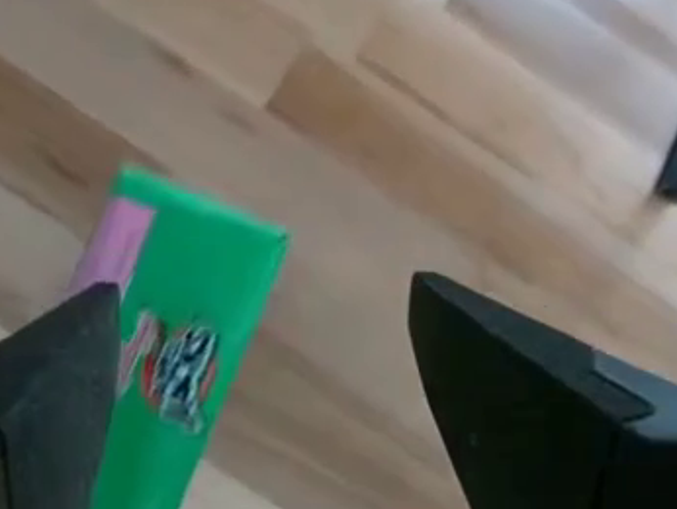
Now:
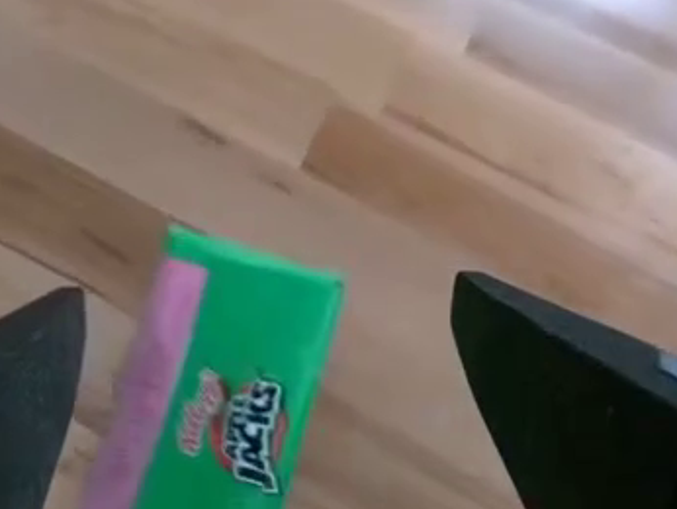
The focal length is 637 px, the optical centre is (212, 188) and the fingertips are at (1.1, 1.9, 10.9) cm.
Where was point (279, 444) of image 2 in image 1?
[207, 389]
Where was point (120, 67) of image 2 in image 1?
out of view
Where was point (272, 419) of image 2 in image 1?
[203, 365]
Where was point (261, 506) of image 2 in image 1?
[182, 446]
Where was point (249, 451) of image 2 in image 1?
[176, 393]
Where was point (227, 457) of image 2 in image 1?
[155, 397]
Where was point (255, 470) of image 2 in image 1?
[180, 413]
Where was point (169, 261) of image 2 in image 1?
[120, 200]
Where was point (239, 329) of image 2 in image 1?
[181, 274]
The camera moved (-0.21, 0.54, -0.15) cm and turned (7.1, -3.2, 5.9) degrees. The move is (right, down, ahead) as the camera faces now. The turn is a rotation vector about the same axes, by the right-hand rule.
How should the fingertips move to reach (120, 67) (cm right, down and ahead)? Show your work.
Match in image 1: out of view, so can't triangulate
Depth by eye ≈ 28.8 cm
Right of the camera = (x - centre x) × depth / focal length = (120 - 212) × 28.8 / 637 = -4.2 cm
Down from the camera = (y - centre y) × depth / focal length = (67 - 188) × 28.8 / 637 = -5.5 cm
From the fingertips = (right, down, depth) - fingertips = (-4.2, -5.5, 28.8) - (1.1, 1.9, 10.9) = (-5.3, -7.4, 17.9) cm
Is that point where the fingertips would close? no
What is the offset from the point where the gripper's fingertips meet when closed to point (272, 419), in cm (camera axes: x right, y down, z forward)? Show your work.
Match in image 1: (203, 365)
Lens distortion: small
With the camera's turn undone = (203, 365) rotated by (-7.1, 3.2, -5.9) degrees = (262, 452)
Parallax in y = 452 - 419 = 33 px
Pixels from centre = 452 - 188 = 264 px
Depth = (focal length × move down - pixels from centre × move ahead) / parallax = (637 × 0.54 - 264 × (-0.15)) / 33 = (343.98 - (-39.6)) / 33 = 383.58 / 33 = 11.6 cm
Right of the camera = (x - centre x) × depth / focal length = (272 - 212) × 11.6 / 637 = 1.1 cm
Down from the camera = (y - centre y) × depth / focal length = (419 - 188) × 11.6 / 637 = 4.2 cm
From the fingertips = (right, down, depth) - fingertips = (1.1, 4.2, 11.6) - (1.1, 1.9, 10.9) = (0.0, 2.3, 0.7) cm
Is that point where the fingertips would close? no
